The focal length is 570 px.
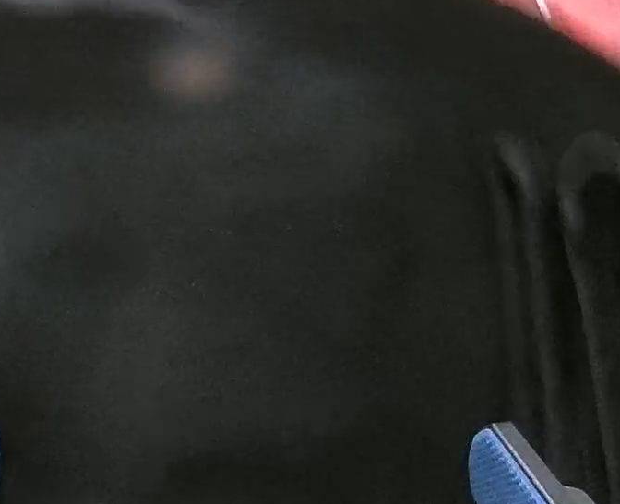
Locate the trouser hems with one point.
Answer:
(589, 318)

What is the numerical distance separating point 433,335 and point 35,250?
0.106m

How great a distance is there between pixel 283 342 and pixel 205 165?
0.170 feet

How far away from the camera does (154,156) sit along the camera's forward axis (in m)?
0.149

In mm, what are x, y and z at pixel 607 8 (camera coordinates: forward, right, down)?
(277, 176, -138)

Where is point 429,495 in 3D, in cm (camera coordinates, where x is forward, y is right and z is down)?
(13.2, 3.1, 6.0)

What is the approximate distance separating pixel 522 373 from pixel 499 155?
71mm

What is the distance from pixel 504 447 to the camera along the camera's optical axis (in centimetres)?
10.4

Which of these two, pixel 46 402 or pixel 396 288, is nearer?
pixel 46 402

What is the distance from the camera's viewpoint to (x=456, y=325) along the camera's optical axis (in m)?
0.152

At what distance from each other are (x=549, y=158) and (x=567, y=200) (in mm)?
19

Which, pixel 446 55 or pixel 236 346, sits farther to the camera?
pixel 446 55

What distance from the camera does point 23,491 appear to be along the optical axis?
0.363 ft

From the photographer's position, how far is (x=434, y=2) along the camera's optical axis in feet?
0.627

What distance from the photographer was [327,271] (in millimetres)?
149

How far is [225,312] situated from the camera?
5.45 inches

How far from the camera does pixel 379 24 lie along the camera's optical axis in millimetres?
187

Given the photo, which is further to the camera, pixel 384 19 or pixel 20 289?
pixel 384 19
